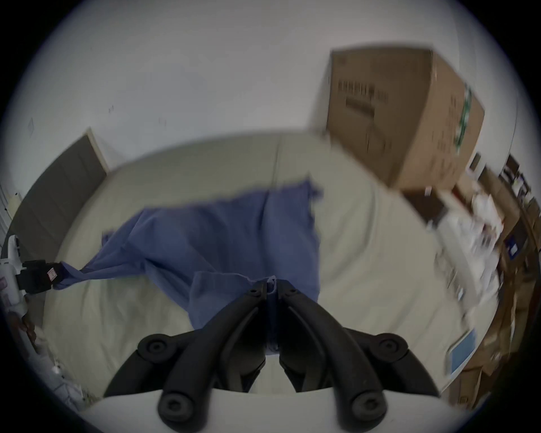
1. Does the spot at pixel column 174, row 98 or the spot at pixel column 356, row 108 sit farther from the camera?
the spot at pixel column 174, row 98
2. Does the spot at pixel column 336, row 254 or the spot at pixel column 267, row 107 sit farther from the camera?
the spot at pixel column 267, row 107
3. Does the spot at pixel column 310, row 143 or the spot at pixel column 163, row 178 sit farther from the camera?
the spot at pixel column 310, row 143
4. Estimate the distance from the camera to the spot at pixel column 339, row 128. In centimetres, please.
65.9 centimetres
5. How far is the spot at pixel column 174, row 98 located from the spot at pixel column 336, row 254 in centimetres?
95.4 centimetres
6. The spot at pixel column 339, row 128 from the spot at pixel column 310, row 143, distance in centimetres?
28.3 centimetres
